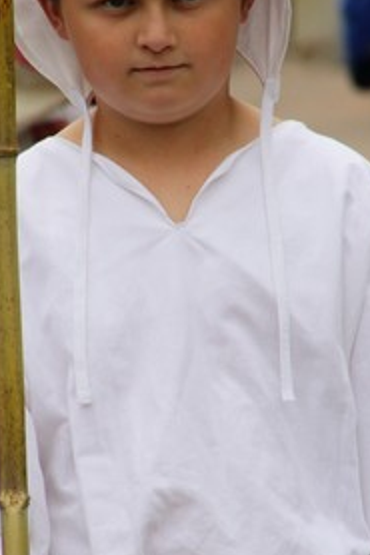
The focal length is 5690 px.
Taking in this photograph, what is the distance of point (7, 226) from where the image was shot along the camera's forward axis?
5.56m

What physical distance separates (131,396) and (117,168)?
324mm

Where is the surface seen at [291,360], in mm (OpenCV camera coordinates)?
(112, 88, 6021)

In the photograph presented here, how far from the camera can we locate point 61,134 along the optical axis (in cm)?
646

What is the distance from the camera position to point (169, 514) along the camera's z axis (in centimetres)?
592

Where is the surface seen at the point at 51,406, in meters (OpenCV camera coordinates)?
(-0.14, 0.14, 6.03)

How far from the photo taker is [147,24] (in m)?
6.04

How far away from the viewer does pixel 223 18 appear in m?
6.13

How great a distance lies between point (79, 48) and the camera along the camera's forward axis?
6.20m

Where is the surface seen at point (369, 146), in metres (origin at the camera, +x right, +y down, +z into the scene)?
(0.97, -0.69, 30.06)

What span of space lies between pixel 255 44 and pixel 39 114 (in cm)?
247

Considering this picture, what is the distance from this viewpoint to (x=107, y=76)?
614 centimetres

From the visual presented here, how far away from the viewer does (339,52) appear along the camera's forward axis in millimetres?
42555

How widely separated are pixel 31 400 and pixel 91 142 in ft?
1.25

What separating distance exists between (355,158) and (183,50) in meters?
0.30

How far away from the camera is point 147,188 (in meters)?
6.20

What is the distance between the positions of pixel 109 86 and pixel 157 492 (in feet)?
1.65

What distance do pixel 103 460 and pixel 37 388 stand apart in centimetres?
13
